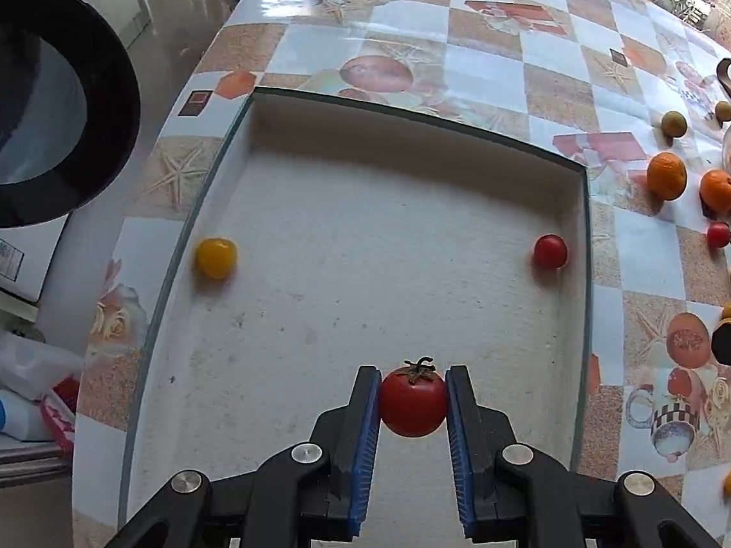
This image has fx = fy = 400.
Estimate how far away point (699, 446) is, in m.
0.210
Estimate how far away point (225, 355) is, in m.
0.183
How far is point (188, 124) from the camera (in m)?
0.226
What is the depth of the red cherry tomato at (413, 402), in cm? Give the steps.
Physical size ≈ 2.1 cm
Edge pixels: (395, 369), (430, 432)
Size in the image = √((430 − 395)² + (432 − 369)²) = 72 px
Distance = focal length × physical size ÷ size in the image = 400 × 2.1 ÷ 72 = 11.7 cm
